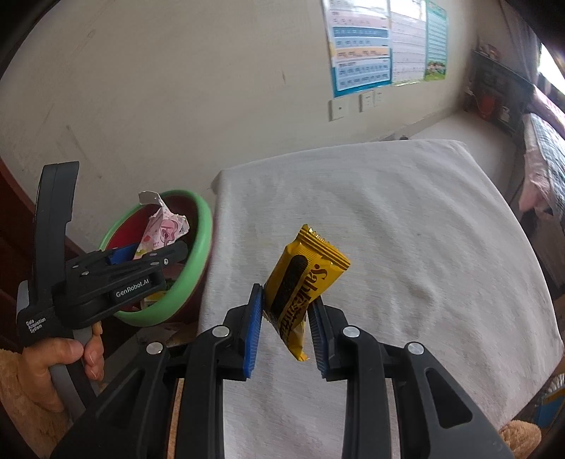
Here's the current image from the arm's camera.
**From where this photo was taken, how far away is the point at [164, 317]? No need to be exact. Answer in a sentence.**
The estimated depth of the point at [164, 317] from the camera is 238 millimeters.

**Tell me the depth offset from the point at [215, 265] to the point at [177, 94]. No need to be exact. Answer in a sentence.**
In this image, the point at [177, 94] is behind the point at [215, 265] by roughly 123 millimeters.

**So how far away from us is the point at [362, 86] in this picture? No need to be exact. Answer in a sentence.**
The point at [362, 86] lies at roughly 676 millimeters from the camera.

